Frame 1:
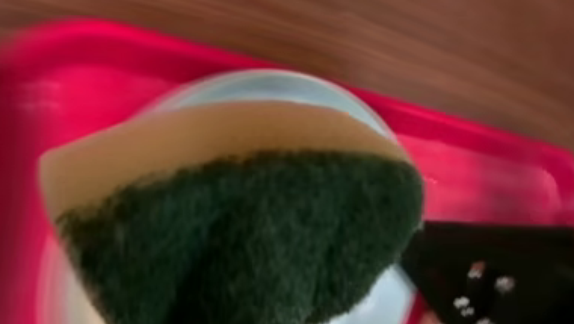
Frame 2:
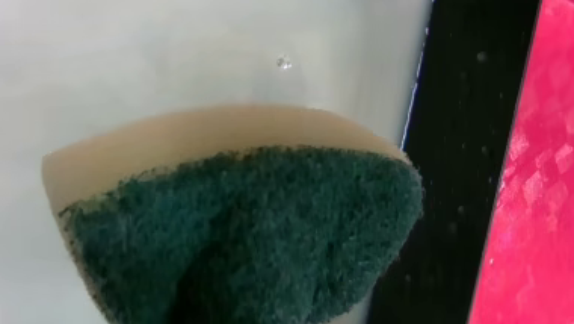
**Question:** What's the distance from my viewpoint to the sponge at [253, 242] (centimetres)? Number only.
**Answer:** 7.4

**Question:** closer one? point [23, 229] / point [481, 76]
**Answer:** point [23, 229]

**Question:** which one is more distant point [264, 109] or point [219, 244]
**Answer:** point [264, 109]

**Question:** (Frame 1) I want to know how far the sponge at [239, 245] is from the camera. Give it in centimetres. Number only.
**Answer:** 6.8

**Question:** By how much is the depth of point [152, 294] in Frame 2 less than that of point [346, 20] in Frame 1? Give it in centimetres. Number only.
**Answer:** 17.8

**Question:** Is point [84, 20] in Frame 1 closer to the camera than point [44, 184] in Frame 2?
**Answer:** nope

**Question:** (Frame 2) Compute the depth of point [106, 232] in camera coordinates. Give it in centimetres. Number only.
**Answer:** 6.8

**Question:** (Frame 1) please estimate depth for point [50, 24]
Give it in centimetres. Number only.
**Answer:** 17.5

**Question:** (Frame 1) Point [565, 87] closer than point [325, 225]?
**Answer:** nope

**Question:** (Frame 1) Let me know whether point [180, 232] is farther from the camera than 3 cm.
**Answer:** yep

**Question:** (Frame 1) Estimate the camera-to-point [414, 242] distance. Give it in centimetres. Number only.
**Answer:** 22.8

